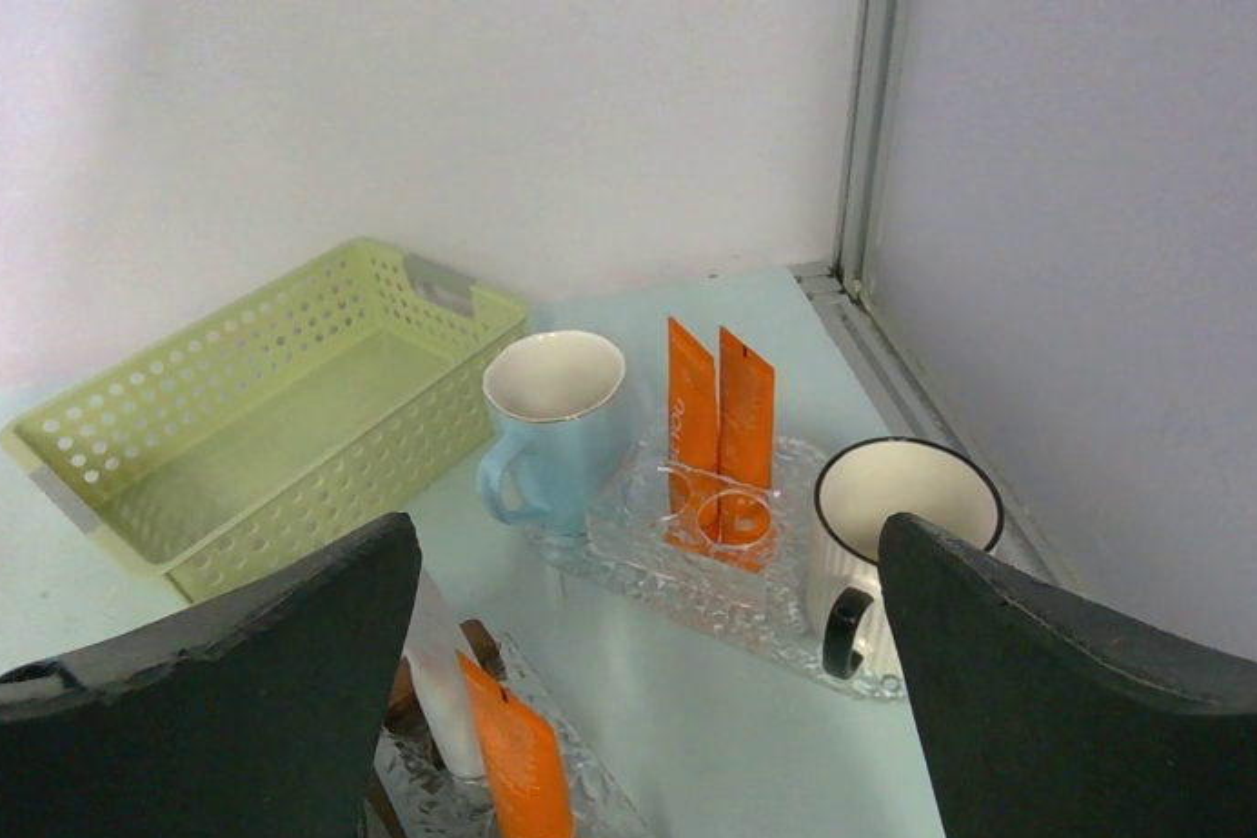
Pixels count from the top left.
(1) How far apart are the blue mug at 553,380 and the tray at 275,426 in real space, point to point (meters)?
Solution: approx. 0.263 m
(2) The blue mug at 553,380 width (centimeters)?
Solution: approx. 7.8 cm
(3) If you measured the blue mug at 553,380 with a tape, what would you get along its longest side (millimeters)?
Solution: approx. 121 mm
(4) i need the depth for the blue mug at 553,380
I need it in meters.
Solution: approx. 0.476 m
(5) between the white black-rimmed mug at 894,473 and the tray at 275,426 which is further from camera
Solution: the tray
